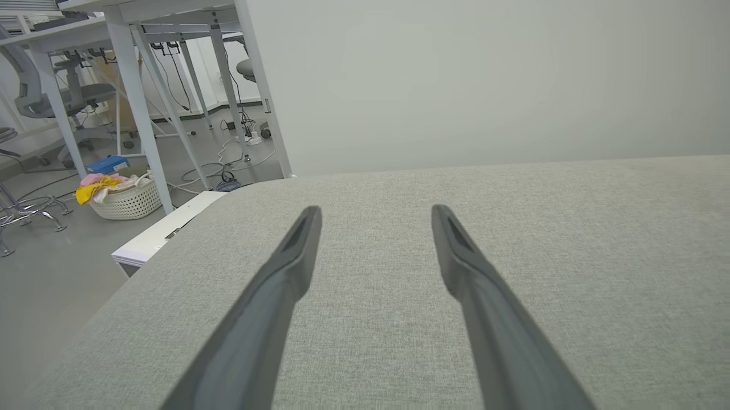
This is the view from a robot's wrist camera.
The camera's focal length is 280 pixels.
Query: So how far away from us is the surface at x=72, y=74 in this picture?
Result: 184.6 cm
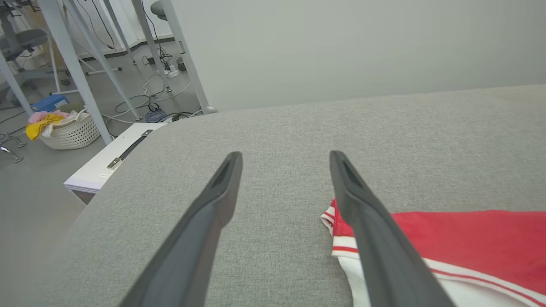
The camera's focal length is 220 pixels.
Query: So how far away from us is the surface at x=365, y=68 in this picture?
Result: 60.4 cm
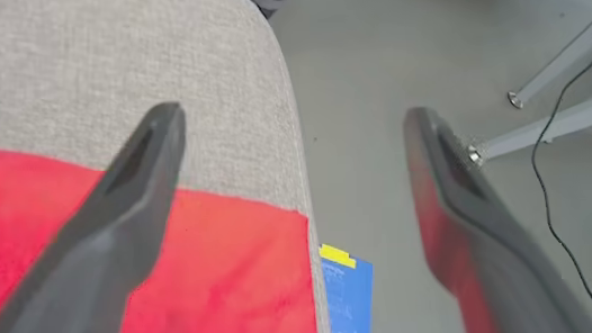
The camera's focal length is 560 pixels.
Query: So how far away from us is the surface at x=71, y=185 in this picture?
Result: 22.1 cm
